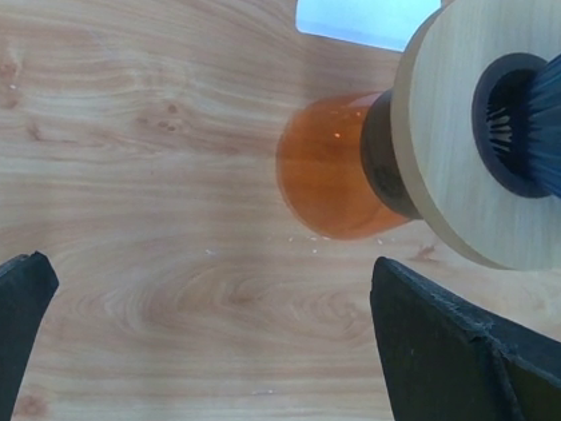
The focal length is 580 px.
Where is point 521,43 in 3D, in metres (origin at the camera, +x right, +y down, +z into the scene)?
(0.099, -0.070, 0.252)

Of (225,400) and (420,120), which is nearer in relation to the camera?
(420,120)

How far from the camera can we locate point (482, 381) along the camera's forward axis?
0.308 feet

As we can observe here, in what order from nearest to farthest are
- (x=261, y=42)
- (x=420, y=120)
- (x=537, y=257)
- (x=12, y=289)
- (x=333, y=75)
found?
(x=12, y=289), (x=420, y=120), (x=537, y=257), (x=261, y=42), (x=333, y=75)

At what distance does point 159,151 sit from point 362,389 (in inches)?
7.66

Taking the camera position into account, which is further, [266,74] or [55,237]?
[266,74]

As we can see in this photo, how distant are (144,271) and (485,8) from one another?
207 millimetres

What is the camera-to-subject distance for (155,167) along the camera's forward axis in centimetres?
32.0

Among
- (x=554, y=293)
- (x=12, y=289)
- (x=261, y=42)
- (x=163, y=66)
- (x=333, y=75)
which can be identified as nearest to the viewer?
(x=12, y=289)

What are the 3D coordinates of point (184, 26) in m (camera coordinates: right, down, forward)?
(-0.057, -0.108, 0.333)

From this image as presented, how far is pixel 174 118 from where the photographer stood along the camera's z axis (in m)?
0.327

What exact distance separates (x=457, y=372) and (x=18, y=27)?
0.280 metres

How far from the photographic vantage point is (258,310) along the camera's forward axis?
343mm

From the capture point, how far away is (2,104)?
0.283 meters

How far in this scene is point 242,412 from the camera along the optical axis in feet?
1.096

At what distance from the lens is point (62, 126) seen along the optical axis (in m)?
0.297

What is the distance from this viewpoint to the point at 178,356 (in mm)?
319

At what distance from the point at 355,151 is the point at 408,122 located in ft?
0.237

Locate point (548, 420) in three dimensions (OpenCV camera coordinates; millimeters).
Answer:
(33, 26, 78)

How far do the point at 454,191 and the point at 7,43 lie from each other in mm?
231

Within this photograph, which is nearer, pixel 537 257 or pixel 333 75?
pixel 537 257

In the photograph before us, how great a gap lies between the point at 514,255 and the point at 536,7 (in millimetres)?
106

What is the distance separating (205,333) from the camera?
12.86 inches
